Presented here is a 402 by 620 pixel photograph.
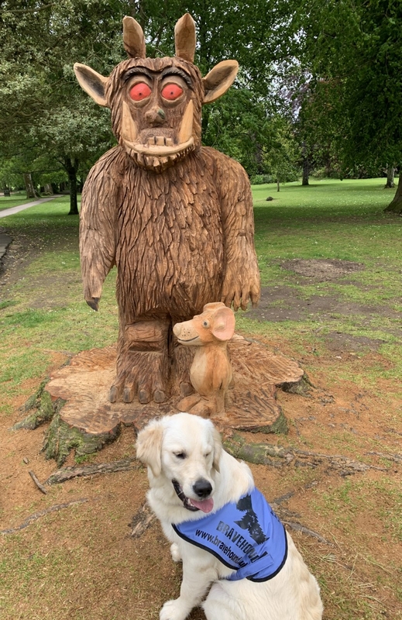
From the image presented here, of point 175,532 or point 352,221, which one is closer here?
point 175,532

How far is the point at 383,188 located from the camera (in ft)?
91.4

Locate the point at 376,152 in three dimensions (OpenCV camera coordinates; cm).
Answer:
(466, -418, 1157)

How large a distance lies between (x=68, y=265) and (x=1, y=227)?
7.75m

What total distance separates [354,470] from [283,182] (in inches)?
1729

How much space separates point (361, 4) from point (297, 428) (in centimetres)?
901

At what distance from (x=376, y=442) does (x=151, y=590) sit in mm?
1693

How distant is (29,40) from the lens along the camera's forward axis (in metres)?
9.35

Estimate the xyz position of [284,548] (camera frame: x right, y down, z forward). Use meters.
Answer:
(0.30, 0.84, 1.54)

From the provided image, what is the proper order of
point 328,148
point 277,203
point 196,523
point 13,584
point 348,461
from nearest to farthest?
point 196,523, point 13,584, point 348,461, point 328,148, point 277,203

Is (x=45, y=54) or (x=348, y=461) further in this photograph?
(x=45, y=54)

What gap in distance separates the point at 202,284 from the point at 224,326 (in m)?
0.36

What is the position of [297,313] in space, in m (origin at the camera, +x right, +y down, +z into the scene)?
(1.27, 0.05, 5.71)

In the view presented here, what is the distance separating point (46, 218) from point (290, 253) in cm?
1327

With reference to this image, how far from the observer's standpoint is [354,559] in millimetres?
1963

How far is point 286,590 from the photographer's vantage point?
145 centimetres

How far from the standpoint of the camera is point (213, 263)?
2576 mm

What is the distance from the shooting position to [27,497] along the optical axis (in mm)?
2383

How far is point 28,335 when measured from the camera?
5.19 meters

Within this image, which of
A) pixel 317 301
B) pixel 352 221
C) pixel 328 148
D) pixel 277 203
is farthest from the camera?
pixel 277 203

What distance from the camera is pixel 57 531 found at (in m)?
2.14

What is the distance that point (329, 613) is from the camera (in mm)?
1731

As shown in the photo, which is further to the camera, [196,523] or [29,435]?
[29,435]
